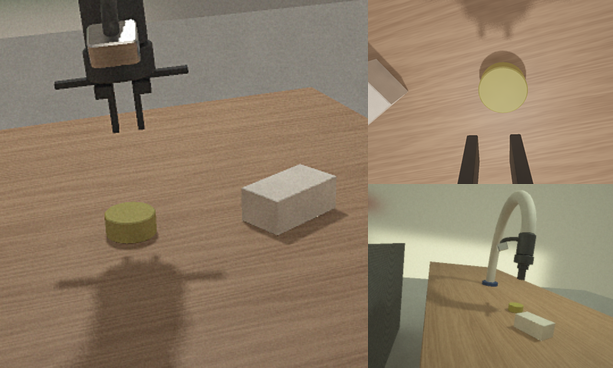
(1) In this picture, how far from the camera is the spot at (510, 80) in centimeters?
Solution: 18.0
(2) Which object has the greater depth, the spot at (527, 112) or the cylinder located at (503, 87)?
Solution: spot at (527, 112)
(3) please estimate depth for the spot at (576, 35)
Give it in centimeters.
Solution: 18.2
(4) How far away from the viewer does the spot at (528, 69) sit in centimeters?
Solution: 19.8
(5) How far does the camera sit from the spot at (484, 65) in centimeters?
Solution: 19.9
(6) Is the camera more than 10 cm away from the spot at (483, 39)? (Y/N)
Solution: Y
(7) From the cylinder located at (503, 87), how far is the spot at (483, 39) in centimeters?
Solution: 5.5
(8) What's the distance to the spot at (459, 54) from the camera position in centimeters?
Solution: 19.7
